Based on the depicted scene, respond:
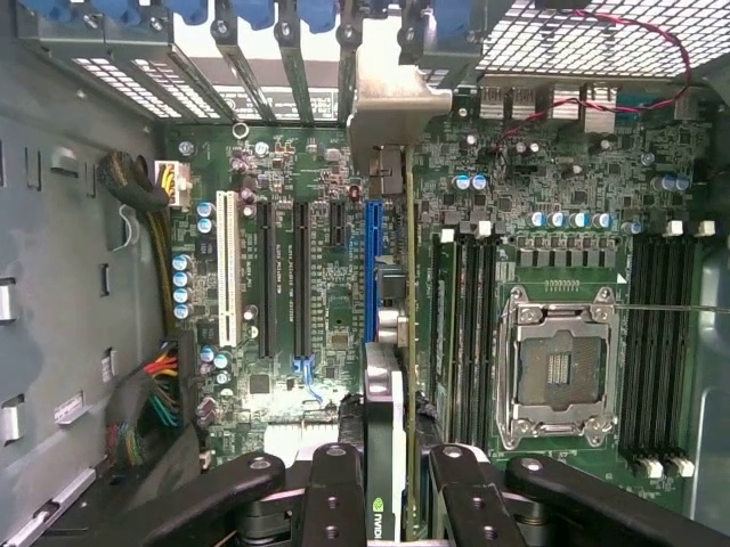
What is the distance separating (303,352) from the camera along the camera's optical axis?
26.0 cm

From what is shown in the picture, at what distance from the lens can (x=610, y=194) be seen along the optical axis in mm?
268

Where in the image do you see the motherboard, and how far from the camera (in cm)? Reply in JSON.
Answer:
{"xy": [286, 171], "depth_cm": 25.5}

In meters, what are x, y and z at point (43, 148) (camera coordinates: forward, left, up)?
(0.156, 0.112, 0.046)

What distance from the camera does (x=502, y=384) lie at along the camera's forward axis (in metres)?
0.27

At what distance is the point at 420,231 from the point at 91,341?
174mm

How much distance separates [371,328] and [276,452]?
0.10 metres

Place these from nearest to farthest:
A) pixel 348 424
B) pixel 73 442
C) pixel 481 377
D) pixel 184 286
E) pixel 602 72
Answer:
pixel 348 424
pixel 73 442
pixel 602 72
pixel 184 286
pixel 481 377

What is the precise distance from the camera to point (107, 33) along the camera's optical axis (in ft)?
0.46

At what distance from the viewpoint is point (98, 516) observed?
15.9cm

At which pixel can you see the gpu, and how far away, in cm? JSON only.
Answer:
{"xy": [386, 422], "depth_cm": 13.0}

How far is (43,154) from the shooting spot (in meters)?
0.16

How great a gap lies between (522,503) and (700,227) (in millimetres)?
243

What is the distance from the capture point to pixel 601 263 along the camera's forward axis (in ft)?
0.87

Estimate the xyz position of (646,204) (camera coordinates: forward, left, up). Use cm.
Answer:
(27.0, -17.1, 4.5)

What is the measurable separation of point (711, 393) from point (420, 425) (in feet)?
0.80

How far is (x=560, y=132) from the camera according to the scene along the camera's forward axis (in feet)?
0.85

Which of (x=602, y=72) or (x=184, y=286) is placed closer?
(x=602, y=72)
